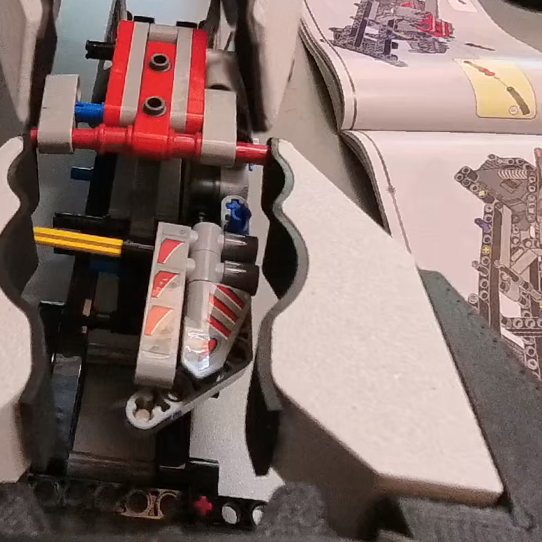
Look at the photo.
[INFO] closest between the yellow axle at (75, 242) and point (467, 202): The yellow axle at (75, 242)
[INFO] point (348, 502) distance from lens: 7.4 cm
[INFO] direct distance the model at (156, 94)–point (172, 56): 1.5 cm
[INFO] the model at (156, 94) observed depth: 13.0 cm
